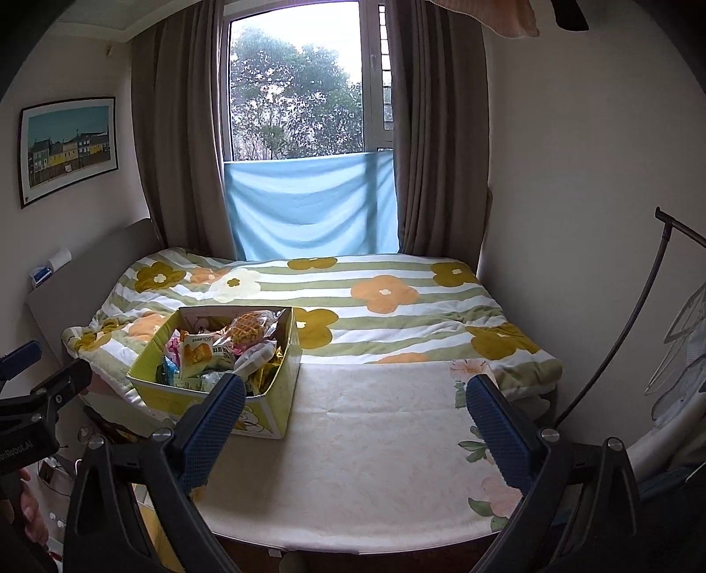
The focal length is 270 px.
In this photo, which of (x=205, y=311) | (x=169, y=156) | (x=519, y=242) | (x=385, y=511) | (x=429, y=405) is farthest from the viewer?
(x=169, y=156)

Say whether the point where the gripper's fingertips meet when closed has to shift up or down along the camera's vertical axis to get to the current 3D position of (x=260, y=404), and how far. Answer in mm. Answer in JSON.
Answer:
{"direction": "down", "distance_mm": 110}

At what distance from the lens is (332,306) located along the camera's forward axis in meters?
1.060

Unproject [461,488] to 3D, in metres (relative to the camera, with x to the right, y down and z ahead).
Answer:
(0.163, 0.281, 0.308)

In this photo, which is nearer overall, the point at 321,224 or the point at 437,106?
the point at 437,106

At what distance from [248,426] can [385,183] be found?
1.446 m

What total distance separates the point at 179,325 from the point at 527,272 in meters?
1.241

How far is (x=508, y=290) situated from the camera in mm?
1144

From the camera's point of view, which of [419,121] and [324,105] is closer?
[419,121]

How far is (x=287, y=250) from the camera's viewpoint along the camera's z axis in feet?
5.447

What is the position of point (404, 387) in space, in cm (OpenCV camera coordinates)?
(10.0, 16.7, 49.6)

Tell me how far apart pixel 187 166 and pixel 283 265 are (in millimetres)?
897

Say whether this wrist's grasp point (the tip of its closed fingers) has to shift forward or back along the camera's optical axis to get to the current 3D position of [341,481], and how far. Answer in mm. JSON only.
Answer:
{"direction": "forward", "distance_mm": 210}

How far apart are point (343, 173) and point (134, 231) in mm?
1294

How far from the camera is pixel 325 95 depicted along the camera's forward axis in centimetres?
121.8

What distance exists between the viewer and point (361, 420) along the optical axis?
43.6cm

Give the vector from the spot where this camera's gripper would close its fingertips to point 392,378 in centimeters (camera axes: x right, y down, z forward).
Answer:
(7.7, 11.8, 38.7)

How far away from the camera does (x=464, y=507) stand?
0.280 m

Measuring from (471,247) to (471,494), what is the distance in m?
1.360

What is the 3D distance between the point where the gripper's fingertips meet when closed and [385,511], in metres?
0.310

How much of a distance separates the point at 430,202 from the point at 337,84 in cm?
88.5

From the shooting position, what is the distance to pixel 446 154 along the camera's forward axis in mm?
1200

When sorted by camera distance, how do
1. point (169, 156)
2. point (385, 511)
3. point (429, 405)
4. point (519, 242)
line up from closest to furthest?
1. point (385, 511)
2. point (429, 405)
3. point (519, 242)
4. point (169, 156)

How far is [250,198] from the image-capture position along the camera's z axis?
58.19 inches

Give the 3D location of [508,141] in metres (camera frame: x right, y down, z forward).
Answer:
(0.724, -0.736, 0.936)

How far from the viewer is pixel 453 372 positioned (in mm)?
516

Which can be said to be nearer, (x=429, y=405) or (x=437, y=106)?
(x=429, y=405)
